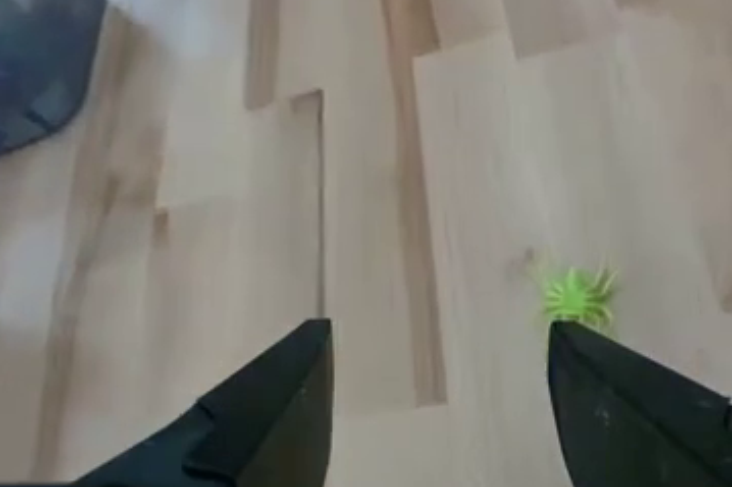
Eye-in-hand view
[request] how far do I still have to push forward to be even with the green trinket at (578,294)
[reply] Around 0.097 metres
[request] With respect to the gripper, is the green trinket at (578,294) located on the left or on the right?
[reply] Right
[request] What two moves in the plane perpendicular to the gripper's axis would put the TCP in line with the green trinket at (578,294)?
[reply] 0.052 metres right / 0.036 metres down
